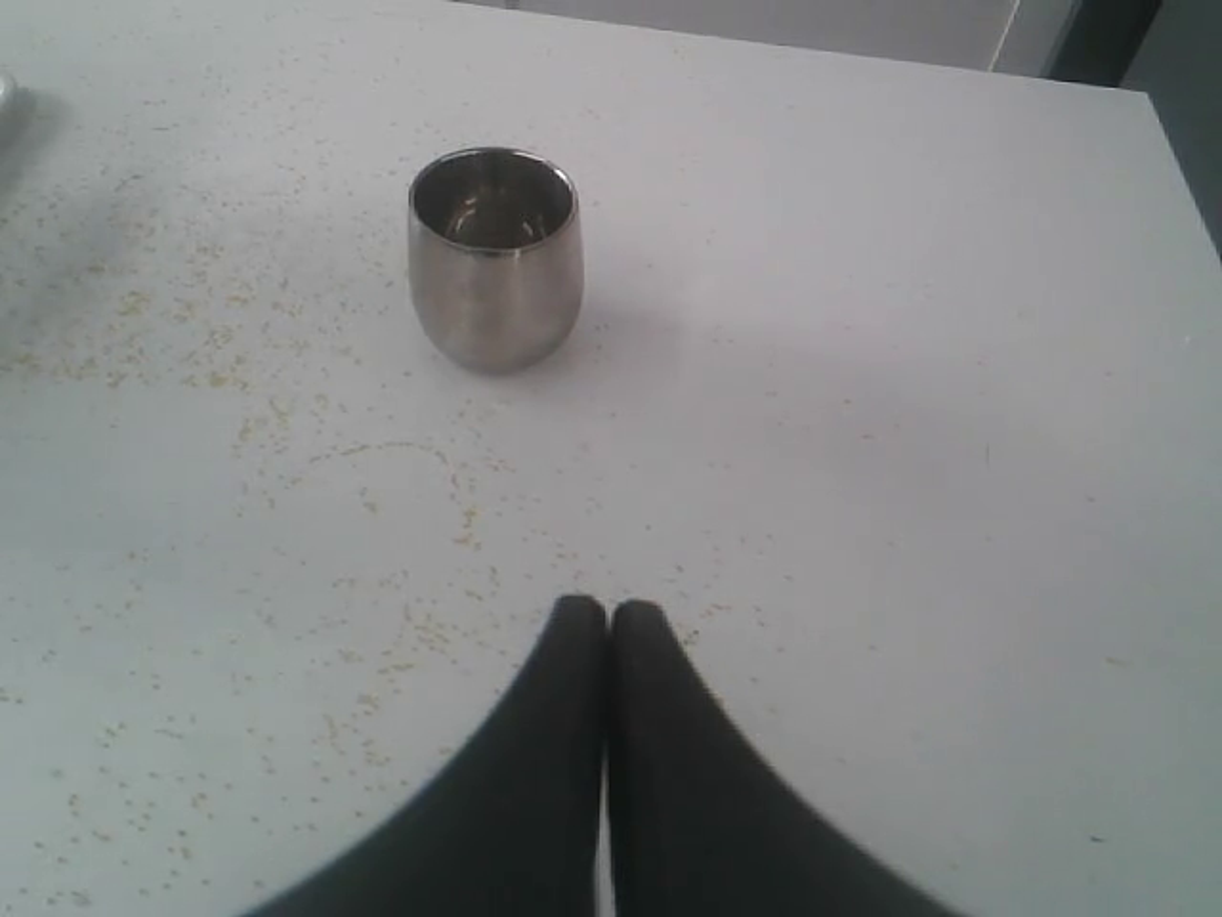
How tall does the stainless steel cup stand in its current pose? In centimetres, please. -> 7.6
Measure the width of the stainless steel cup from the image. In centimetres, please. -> 6.9
